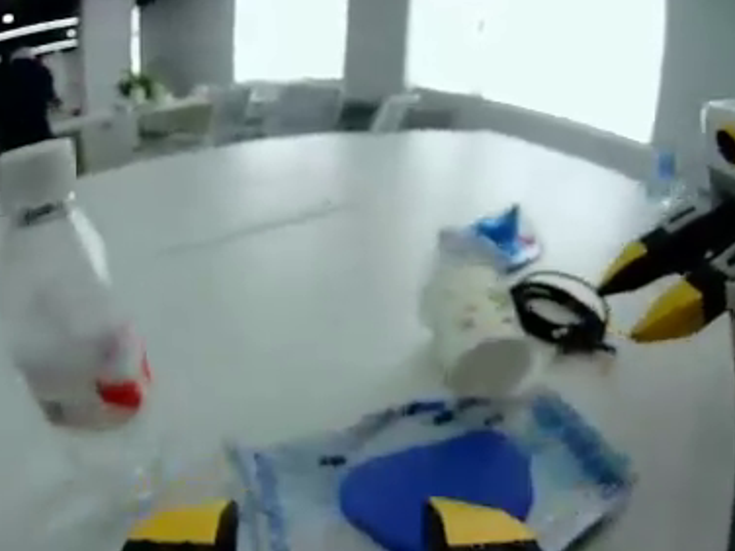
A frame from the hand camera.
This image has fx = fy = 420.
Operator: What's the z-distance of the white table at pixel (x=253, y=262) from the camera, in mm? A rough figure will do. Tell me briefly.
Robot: Around 421 mm.
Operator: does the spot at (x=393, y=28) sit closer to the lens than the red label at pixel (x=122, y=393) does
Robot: nope
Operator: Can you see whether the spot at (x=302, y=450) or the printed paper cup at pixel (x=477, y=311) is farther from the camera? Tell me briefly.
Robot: It would be the printed paper cup at pixel (x=477, y=311).
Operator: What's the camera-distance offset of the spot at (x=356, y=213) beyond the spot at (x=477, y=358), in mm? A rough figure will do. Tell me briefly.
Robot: The spot at (x=356, y=213) sits 348 mm further back.
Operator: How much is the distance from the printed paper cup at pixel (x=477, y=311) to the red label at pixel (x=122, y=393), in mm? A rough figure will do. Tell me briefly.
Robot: Looks like 204 mm.
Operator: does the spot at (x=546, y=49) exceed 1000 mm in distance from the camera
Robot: yep
